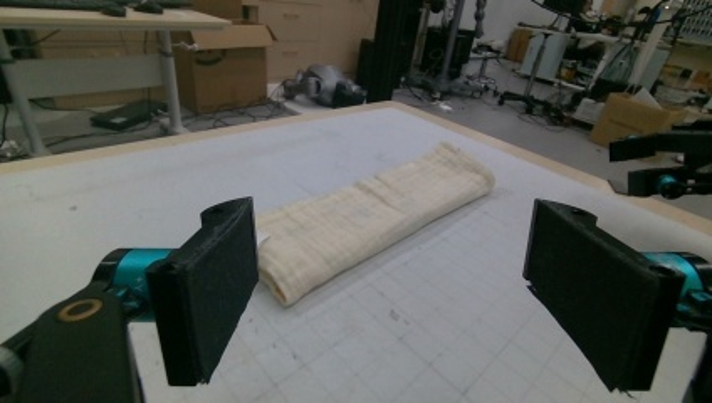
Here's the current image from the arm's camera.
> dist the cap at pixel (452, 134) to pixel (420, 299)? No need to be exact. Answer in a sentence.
I'd need a view that shows the cap, and this one doesn't.
> At what distance from the camera does the towel at pixel (370, 215) appear? No need to be exact. Answer in a sentence.
The towel at pixel (370, 215) appears at a camera distance of 32 cm.
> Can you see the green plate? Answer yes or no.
No.
> Is the distance from the camera to pixel (172, 66) greater than the distance to pixel (264, 356)? Answer yes or no.
Yes.
